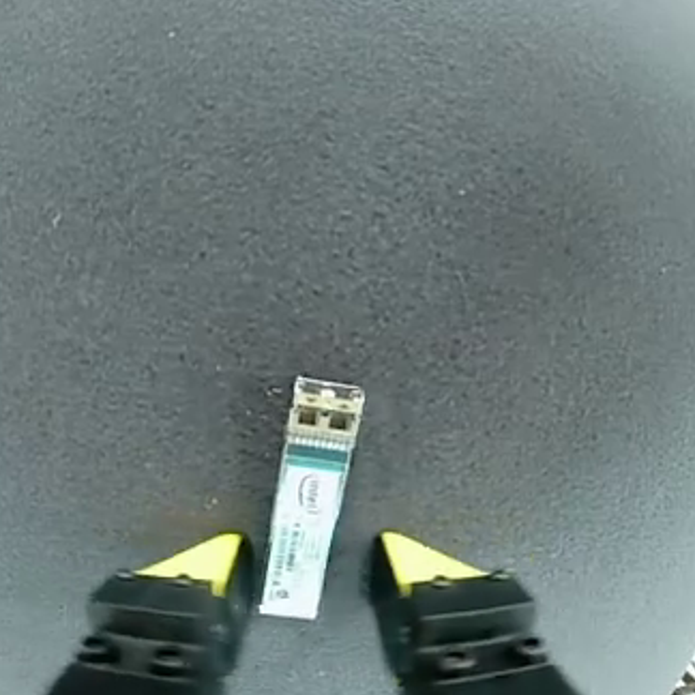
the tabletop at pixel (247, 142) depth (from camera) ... 9.1 cm
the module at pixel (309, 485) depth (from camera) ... 8.8 cm
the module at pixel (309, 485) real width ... 1.4 cm
